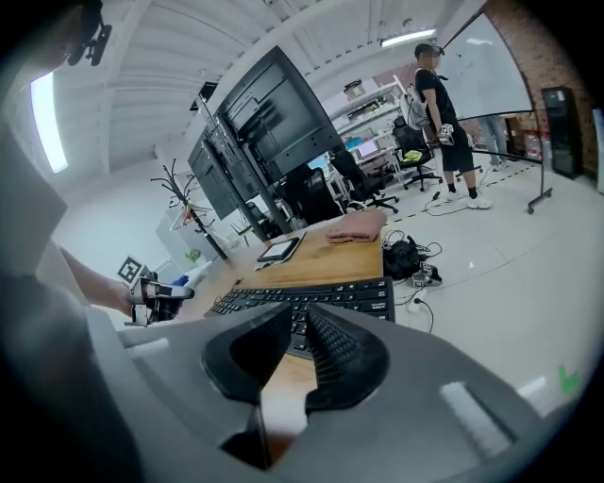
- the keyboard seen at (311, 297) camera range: 9 inches.
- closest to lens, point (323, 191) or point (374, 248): Point (374, 248).
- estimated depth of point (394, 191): 88 inches.
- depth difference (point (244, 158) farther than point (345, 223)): 10 inches.
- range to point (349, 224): 15 inches.
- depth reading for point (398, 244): 43 inches.
